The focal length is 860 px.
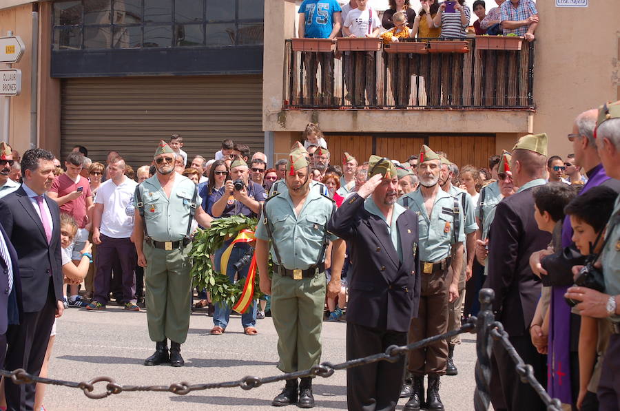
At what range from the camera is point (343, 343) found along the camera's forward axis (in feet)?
32.7

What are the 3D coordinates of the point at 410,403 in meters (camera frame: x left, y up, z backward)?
(-0.86, -1.68, -7.31)

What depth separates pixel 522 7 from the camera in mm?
15656

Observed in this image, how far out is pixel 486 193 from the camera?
34.1 ft

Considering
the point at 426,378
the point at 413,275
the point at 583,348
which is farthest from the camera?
the point at 426,378

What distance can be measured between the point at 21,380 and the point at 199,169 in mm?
9016

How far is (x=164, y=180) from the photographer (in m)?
9.00

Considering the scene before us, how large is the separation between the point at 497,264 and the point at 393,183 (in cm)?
127

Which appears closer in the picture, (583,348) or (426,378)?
(583,348)

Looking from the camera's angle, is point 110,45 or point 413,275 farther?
point 110,45

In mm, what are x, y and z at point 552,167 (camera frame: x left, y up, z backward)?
(-3217, 503, -11414)

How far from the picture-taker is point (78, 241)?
1209 centimetres

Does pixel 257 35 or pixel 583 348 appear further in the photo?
pixel 257 35

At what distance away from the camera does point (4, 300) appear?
18.8 ft

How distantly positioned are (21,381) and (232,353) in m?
4.72

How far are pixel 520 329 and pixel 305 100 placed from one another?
38.2 ft

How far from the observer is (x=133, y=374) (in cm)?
841

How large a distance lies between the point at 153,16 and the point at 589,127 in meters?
15.7

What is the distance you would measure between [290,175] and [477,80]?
364 inches

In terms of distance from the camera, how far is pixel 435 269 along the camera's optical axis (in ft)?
24.5

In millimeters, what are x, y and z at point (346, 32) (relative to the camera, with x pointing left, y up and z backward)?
(-683, 3267, -16234)

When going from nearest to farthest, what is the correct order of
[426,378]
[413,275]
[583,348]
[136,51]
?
[583,348] → [413,275] → [426,378] → [136,51]

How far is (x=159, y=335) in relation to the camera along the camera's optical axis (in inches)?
349
